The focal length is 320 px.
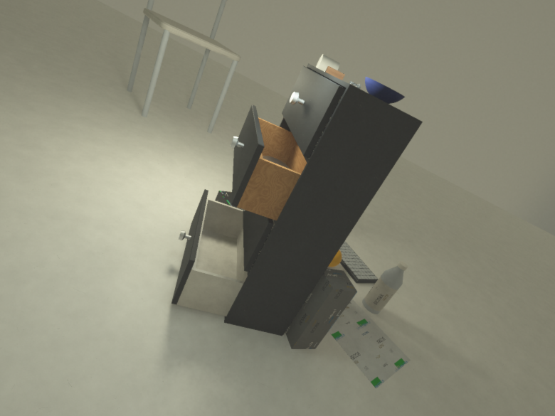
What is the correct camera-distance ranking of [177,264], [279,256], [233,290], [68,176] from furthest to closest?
1. [68,176]
2. [177,264]
3. [233,290]
4. [279,256]

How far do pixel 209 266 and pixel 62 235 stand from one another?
0.360 meters

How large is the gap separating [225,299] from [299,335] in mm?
196

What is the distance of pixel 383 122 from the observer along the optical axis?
55.4cm

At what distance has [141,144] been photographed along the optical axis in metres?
1.368

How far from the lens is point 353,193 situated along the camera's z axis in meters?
0.616

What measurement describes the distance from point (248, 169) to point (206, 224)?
0.478 m

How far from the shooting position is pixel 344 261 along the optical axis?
1.241 metres

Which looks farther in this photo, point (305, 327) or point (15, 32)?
point (15, 32)

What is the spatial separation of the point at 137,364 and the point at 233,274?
0.351 meters

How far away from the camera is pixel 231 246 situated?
1005 mm

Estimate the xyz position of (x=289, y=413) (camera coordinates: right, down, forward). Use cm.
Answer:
(2.5, 40.6, 63.2)

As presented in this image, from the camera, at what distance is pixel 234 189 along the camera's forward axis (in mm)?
642

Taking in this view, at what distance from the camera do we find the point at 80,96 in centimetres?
151.9

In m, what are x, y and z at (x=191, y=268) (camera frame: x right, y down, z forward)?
(-0.182, 0.128, 0.678)

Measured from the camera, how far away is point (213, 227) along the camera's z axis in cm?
102.1

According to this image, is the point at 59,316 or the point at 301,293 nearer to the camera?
the point at 59,316

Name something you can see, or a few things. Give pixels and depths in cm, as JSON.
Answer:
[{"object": "bowl", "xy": [382, 92], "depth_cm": 56.9}, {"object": "bottle", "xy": [384, 289], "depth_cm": 101.2}, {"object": "box", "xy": [321, 310], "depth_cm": 71.9}]
